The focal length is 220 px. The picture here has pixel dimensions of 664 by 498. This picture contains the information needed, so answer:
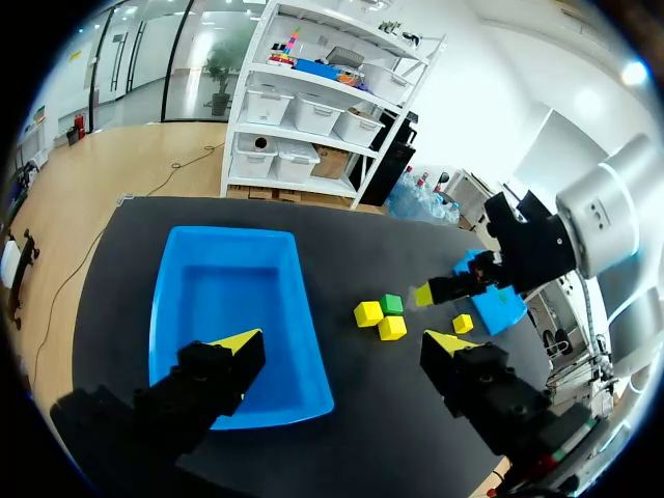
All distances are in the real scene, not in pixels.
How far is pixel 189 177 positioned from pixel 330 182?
115.8cm

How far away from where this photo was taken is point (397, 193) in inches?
77.65

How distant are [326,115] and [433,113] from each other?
1363mm

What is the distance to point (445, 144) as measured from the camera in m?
2.134

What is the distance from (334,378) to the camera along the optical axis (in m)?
0.255

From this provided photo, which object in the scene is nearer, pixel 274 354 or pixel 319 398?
pixel 319 398

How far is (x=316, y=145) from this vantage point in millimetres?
1516

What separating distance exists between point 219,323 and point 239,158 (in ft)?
4.309

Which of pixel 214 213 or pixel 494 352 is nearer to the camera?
pixel 494 352

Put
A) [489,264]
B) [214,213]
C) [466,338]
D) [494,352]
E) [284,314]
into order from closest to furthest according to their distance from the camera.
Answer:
1. [494,352]
2. [489,264]
3. [284,314]
4. [214,213]
5. [466,338]

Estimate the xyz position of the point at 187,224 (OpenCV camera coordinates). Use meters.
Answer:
(-0.269, -0.051, 0.309)

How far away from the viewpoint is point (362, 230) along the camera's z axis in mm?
489

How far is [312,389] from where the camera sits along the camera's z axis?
0.197 metres

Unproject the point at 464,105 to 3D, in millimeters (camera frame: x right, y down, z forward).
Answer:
(1380, -1680, 1759)

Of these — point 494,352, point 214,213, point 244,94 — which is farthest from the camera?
point 244,94

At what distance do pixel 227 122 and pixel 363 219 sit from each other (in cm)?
258.4

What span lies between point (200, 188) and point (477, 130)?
3.029m

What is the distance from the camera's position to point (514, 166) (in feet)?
8.494

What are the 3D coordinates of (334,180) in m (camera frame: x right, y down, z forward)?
(-0.064, -0.625, 1.780)

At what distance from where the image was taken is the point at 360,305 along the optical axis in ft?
1.063

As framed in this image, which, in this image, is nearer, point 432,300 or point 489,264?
point 489,264

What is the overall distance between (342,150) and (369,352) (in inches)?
62.40

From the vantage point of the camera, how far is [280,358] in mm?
244
